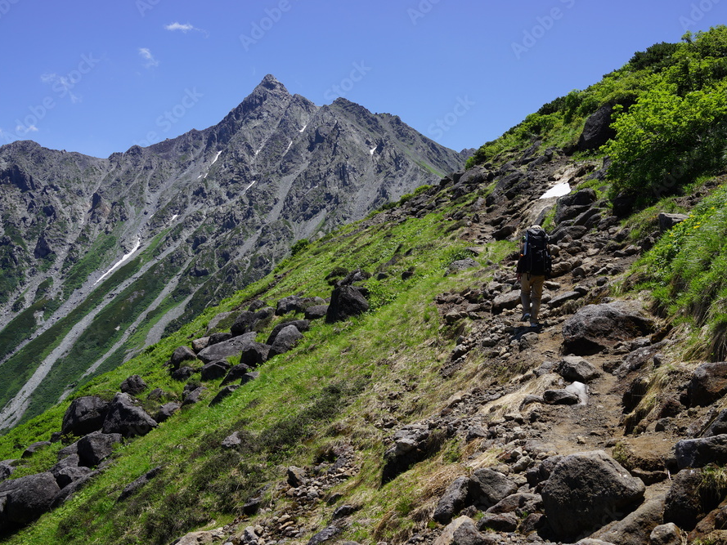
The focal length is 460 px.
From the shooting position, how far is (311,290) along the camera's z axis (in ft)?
101

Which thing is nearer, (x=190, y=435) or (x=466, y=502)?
(x=466, y=502)

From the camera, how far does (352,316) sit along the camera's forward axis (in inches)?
813

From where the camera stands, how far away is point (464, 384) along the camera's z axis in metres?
10.4

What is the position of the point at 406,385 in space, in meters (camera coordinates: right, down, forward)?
(1.14, 3.00, 12.29)

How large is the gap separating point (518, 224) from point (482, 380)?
13.3 m

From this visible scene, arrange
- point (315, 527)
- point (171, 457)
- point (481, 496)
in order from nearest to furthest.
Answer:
point (481, 496)
point (315, 527)
point (171, 457)

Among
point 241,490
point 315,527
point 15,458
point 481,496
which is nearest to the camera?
point 481,496

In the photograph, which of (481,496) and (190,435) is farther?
(190,435)

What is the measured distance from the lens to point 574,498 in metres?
4.90

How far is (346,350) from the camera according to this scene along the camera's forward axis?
673 inches

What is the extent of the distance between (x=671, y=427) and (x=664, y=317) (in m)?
3.53

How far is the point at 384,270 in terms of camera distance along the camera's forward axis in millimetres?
25251

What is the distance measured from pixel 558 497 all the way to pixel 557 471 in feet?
0.96

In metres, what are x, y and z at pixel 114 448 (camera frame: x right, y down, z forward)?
(-10.49, 7.46, 19.71)

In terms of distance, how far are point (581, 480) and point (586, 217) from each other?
13042 millimetres

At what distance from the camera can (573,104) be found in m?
36.8

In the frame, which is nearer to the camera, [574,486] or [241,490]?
[574,486]

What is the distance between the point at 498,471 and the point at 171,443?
1396cm

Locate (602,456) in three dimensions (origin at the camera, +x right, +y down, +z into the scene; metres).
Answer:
(2.65, 2.04, 5.09)

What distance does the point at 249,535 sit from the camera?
917 centimetres

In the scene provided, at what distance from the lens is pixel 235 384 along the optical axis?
19789 mm

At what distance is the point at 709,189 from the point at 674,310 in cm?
628
